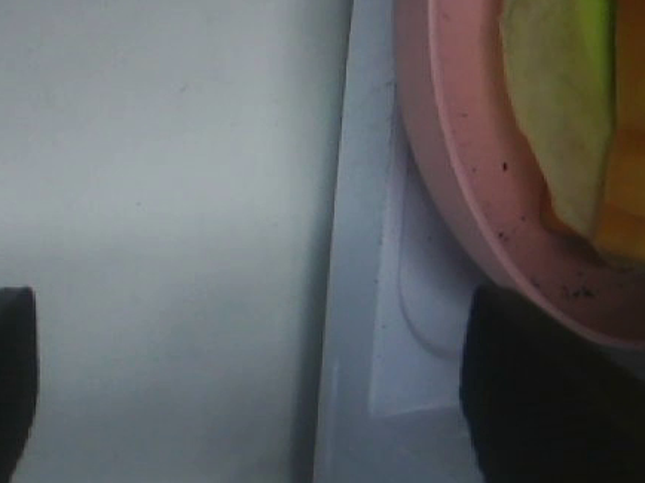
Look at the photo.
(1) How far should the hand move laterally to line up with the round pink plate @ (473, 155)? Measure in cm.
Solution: 7.1 right
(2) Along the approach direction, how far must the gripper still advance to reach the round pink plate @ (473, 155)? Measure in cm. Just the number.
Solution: 11.6
